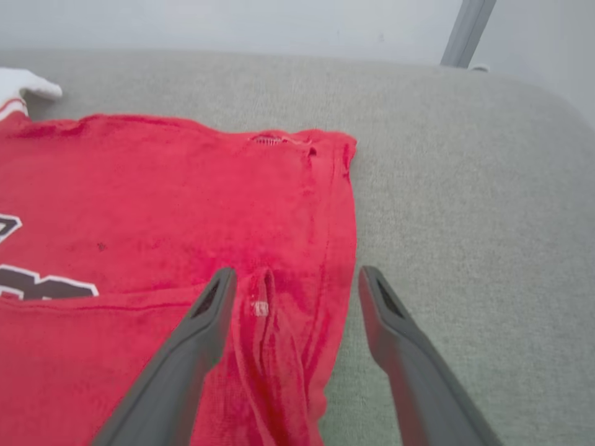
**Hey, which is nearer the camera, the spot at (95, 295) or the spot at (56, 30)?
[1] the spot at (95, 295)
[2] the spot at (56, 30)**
1

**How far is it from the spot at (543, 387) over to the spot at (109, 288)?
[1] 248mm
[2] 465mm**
1

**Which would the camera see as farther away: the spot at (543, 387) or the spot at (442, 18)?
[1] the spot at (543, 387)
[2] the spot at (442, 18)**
2

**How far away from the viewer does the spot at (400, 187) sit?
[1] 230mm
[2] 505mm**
1

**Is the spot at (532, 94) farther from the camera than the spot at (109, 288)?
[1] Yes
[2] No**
1

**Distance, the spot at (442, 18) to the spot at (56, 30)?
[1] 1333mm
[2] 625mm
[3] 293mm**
2

